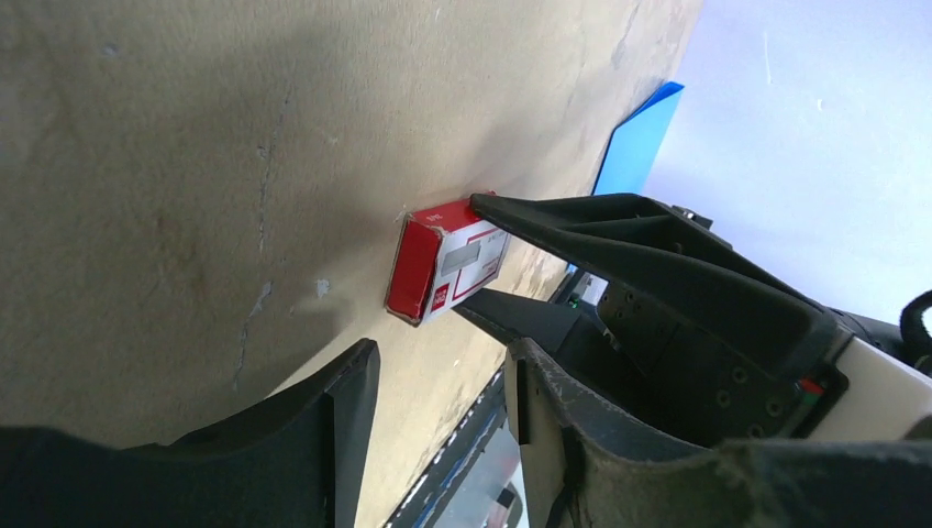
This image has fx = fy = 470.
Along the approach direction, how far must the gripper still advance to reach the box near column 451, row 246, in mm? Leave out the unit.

35

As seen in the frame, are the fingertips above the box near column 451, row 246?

no

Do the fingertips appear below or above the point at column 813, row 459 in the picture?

above

